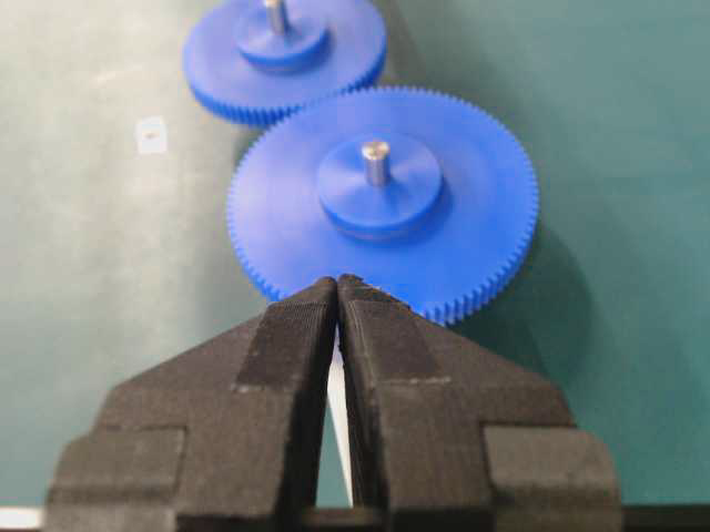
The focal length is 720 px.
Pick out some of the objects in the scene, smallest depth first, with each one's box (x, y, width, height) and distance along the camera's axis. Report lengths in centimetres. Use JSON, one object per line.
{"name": "metal peg", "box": [362, 140, 28, 46], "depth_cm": 32.0}
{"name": "blue plastic gear", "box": [226, 88, 312, 236], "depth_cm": 33.0}
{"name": "blue plastic gear", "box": [183, 0, 203, 126], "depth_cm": 40.7}

